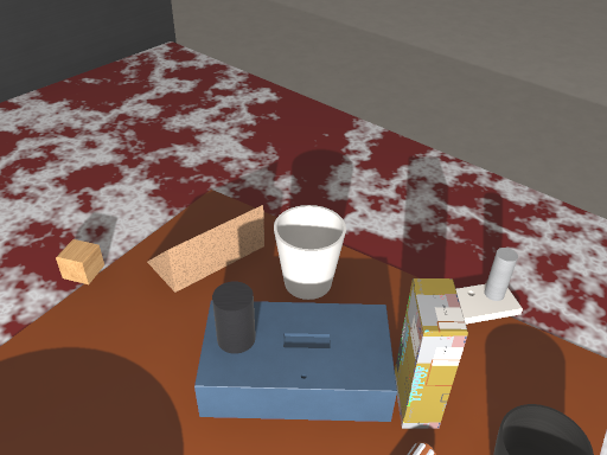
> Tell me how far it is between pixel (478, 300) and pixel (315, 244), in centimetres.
18.5 centimetres
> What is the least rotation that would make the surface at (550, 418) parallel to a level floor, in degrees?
85°
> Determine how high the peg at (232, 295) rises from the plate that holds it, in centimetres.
5.6 centimetres
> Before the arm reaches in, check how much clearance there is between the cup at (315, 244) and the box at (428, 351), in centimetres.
11.0 centimetres
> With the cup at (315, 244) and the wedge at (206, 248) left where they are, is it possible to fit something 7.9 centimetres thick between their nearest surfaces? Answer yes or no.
no
